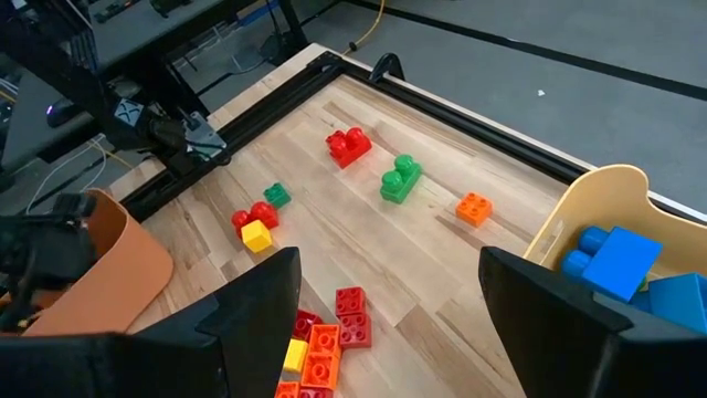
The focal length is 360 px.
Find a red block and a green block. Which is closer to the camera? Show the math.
Red block: at (349, 144), depth ≈ 57.7 cm
Green block: at (401, 178), depth ≈ 50.3 cm
Compare the depths: 50.3 < 57.7
Closer: green block
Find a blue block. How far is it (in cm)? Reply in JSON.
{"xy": [622, 261], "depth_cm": 30.8}
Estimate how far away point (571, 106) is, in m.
1.707
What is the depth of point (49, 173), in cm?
269.0
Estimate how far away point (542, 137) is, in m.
1.638
